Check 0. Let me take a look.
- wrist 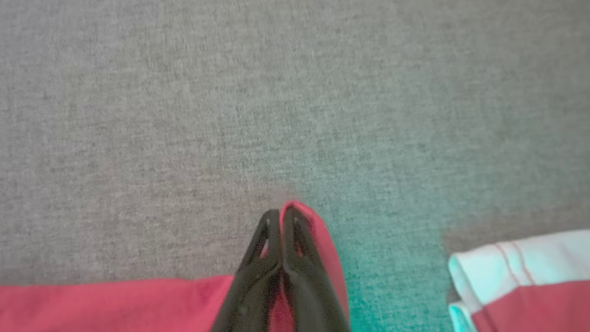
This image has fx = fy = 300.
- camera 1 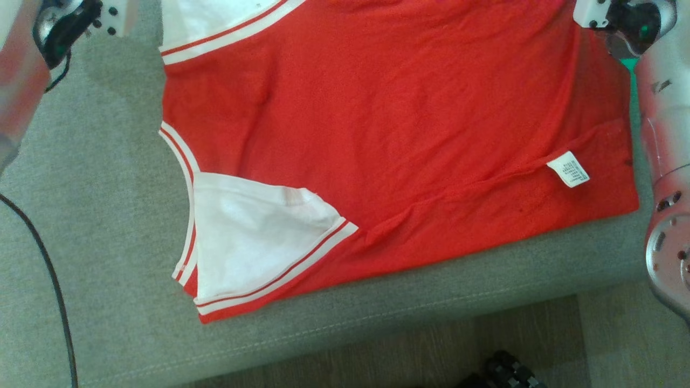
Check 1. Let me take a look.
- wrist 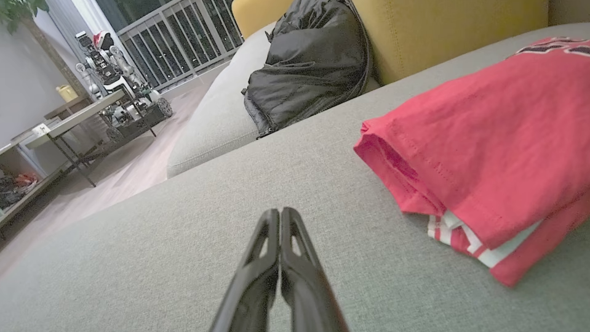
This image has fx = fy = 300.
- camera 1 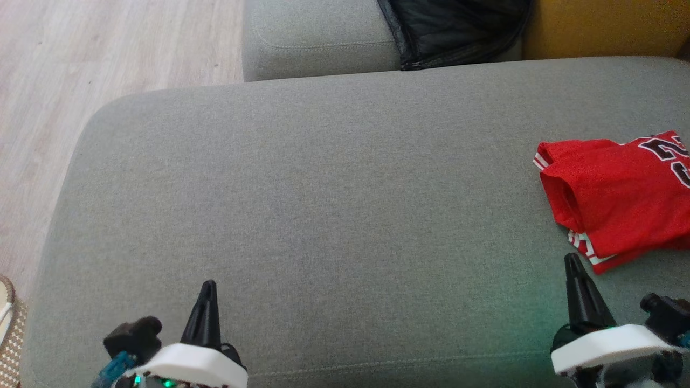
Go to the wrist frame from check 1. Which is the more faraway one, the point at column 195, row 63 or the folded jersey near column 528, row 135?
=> the point at column 195, row 63
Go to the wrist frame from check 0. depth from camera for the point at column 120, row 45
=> 0.117 m
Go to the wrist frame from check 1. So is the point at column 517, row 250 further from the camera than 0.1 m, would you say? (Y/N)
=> Y
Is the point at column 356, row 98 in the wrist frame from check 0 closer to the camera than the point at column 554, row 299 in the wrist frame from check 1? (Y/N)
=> Y
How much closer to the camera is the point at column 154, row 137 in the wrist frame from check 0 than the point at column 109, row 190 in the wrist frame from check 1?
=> 1.853 m
